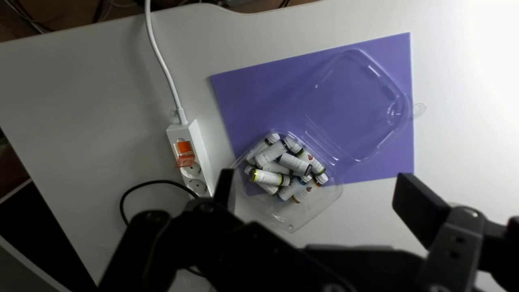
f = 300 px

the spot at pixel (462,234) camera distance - 95 mm
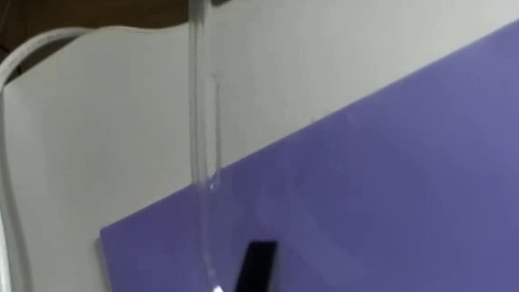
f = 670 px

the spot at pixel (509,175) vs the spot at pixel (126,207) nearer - the spot at pixel (509,175)
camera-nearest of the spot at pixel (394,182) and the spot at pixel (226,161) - the spot at pixel (394,182)
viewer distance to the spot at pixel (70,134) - 393 mm
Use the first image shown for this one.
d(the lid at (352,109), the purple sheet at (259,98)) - 164 mm
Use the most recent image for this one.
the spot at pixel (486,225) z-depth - 230 mm
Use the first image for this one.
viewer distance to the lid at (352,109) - 521 mm
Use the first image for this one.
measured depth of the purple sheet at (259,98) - 528 mm
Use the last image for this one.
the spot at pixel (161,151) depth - 343 mm
